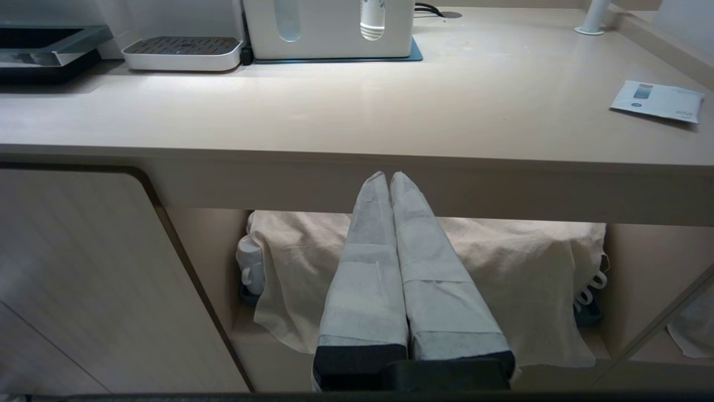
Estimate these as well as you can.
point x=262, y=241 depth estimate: 29 inches
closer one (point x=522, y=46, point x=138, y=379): Point x=522, y=46
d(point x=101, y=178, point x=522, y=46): 29 inches
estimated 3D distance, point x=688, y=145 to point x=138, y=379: 48 inches
